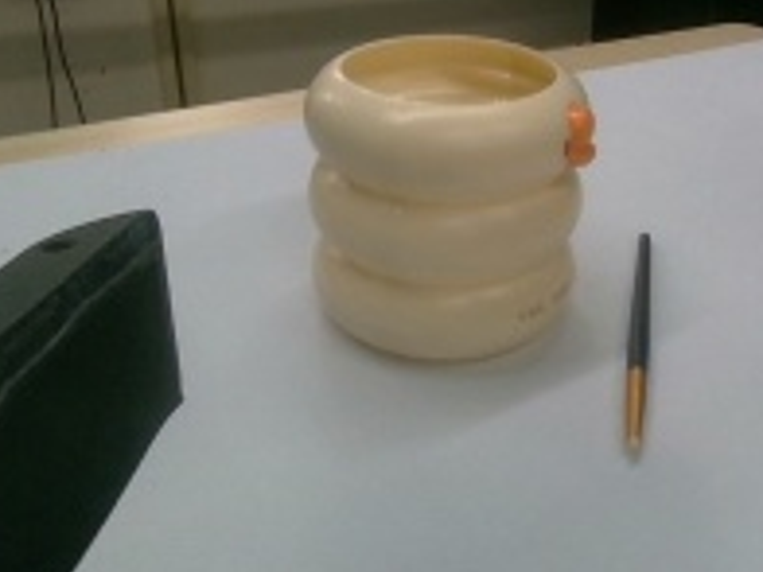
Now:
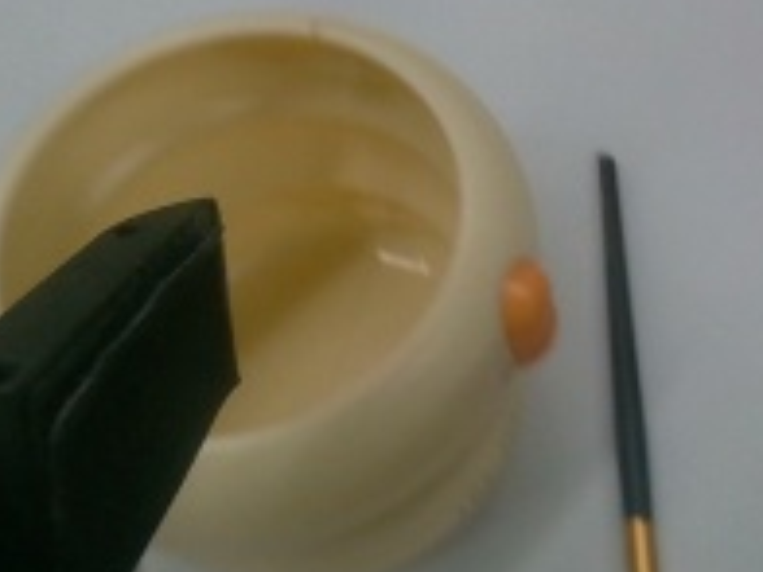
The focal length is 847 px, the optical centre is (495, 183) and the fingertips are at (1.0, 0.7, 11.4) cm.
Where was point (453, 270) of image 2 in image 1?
[536, 96]
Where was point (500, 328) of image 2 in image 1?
[560, 135]
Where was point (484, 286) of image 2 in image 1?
[554, 110]
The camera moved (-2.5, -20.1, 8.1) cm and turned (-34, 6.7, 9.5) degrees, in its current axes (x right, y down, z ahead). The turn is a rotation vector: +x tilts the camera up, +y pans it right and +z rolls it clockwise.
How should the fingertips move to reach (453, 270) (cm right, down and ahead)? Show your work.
In image 1: (536, 96)
Lens distortion: small
Without the rotation = (536, 96) rotated by (34, -6.7, -9.5) degrees = (360, -522)
Disparity in y = -522 - 270 = -792 px
Pixels from centre = -522 - 183 = -705 px
Depth = (focal length * move down - pixels from centre * move ahead) / disparity = (847 * (-20.1) - (-705) * 8.1) / (-792) = (-17024.7 - (-5710.5)) / (-792) = -11314.2 / (-792) = 14.3 cm
Right of the camera = (x - centre x) * depth / focal length = (453 - 495) * 14.3 / 847 = -0.7 cm
Down from the camera = (y - centre y) * depth / focal length = (270 - 183) * 14.3 / 847 = 1.5 cm
From the fingertips = (right, down, depth) - fingertips = (-0.7, 1.5, 14.3) - (1.0, 0.7, 11.4) = (-1.7, 0.8, 2.9) cm
Would closing now pinch that exact spot? no
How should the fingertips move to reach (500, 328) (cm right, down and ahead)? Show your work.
In image 1: (560, 135)
Lens distortion: small
Without the rotation = (560, 135) rotated by (34, -6.7, -9.5) degrees = (401, -463)
Disparity in y = -463 - 328 = -791 px
Pixels from centre = -463 - 183 = -646 px
Depth = (focal length * move down - pixels from centre * move ahead) / disparity = (847 * (-20.1) - (-646) * 8.1) / (-791) = (-17024.7 - (-5232.6)) / (-791) = -11792.1 / (-791) = 14.9 cm
Right of the camera = (x - centre x) * depth / focal length = (500 - 495) * 14.9 / 847 = 0.1 cm
Down from the camera = (y - centre y) * depth / focal length = (328 - 183) * 14.9 / 847 = 2.6 cm
From the fingertips = (right, down, depth) - fingertips = (0.1, 2.6, 14.9) - (1.0, 0.7, 11.4) = (-0.9, 1.9, 3.5) cm
Would closing now pinch that exact spot? no
